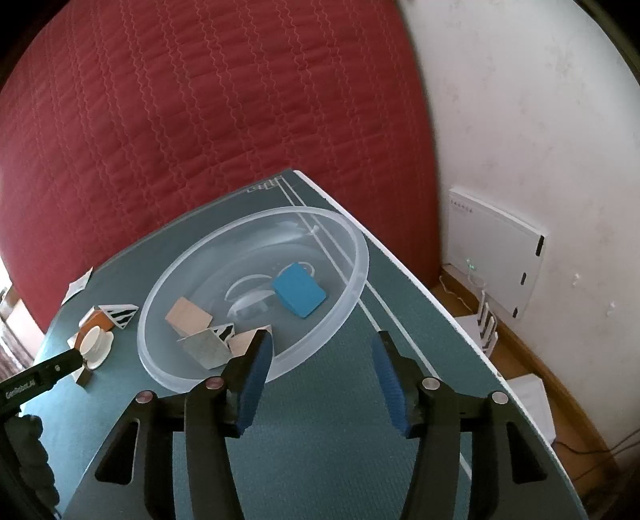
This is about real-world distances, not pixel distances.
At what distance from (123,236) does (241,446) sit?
685 mm

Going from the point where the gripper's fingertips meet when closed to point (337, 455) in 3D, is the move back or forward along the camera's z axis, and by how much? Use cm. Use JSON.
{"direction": "back", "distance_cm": 2.0}

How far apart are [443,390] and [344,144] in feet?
2.239

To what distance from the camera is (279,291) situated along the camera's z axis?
7.52 inches

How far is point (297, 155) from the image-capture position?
60.6cm

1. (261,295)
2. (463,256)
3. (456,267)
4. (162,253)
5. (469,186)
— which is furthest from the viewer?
(456,267)

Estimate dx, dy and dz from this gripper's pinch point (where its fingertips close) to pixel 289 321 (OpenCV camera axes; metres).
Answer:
(-0.024, 0.005, 0.067)

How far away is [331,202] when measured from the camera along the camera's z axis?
35.4 cm

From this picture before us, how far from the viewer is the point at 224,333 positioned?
17.5cm

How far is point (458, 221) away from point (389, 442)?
857mm

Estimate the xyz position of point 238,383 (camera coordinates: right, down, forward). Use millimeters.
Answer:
(-28, 40, 77)

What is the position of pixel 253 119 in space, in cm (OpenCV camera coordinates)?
(-16.3, -38.0, 52.2)

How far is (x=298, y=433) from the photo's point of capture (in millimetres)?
125

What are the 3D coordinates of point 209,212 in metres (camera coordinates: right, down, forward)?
(-0.234, -0.124, 0.488)

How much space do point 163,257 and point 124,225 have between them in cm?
31.6

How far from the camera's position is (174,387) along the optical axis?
127 mm

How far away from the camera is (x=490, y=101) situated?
16.22 inches

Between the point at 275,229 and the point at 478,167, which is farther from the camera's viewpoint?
the point at 478,167

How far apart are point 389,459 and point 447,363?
6.8cm

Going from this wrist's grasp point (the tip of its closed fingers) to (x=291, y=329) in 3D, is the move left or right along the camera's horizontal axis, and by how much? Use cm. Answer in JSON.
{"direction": "left", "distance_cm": 2.1}

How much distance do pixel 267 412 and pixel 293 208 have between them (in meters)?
0.217

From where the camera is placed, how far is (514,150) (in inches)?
16.77

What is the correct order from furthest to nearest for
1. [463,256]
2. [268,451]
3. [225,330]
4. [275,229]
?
[463,256], [275,229], [225,330], [268,451]

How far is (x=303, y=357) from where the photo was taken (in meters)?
0.128

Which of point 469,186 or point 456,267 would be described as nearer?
point 469,186

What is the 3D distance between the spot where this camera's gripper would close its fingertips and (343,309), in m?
0.026

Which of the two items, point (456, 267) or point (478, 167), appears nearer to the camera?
point (478, 167)
